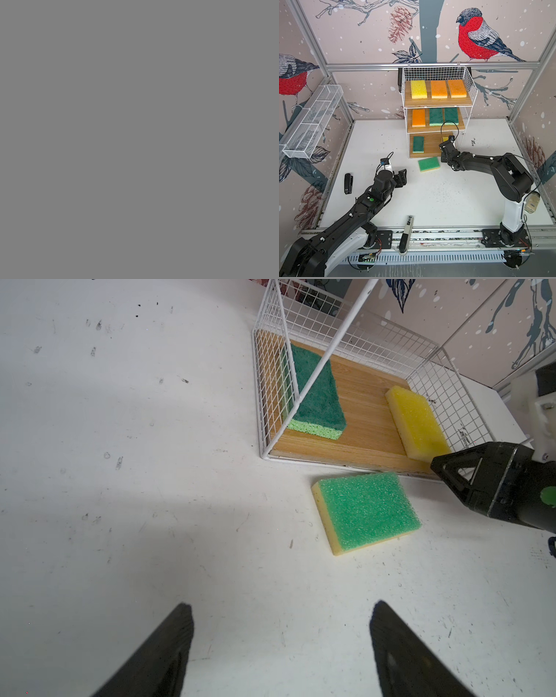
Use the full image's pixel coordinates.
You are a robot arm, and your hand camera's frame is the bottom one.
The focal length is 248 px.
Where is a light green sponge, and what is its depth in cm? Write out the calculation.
Location: (368, 512)
Opposite edges: (356, 475), (376, 543)
Size in the image = √((376 − 356)² + (543 − 475)²) = 71 px
True size ≈ 7.0 cm
Depth = focal length × true size / size in the image = 248 × 7.0 / 71 = 24.5 cm
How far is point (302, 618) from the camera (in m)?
0.202
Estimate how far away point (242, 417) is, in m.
0.276
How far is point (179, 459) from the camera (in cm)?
22.3
